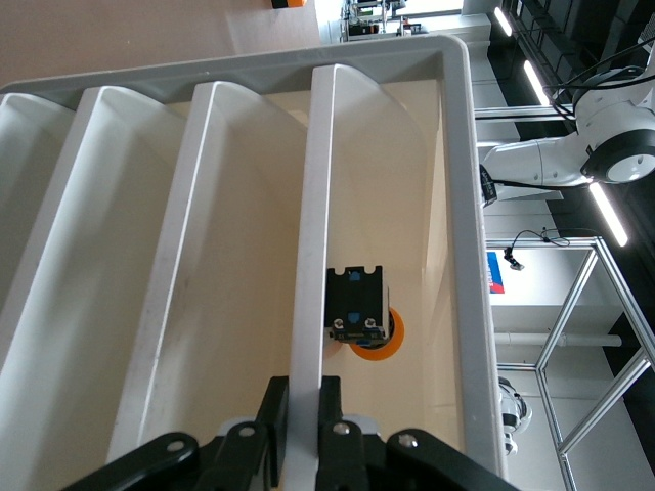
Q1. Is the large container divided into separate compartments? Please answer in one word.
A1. Yes

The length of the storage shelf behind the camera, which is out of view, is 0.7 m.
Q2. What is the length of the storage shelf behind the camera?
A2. 0.7 m

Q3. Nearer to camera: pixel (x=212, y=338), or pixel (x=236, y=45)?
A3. pixel (x=212, y=338)

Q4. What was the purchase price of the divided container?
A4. The photo does not show what the container cost.

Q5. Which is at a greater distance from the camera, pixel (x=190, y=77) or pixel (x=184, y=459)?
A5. pixel (x=190, y=77)

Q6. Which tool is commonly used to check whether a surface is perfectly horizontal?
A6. A spirit level

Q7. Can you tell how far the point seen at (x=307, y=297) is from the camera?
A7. 154 millimeters

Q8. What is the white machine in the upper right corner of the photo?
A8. A robotic arm

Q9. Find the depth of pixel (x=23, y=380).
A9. 181 millimeters

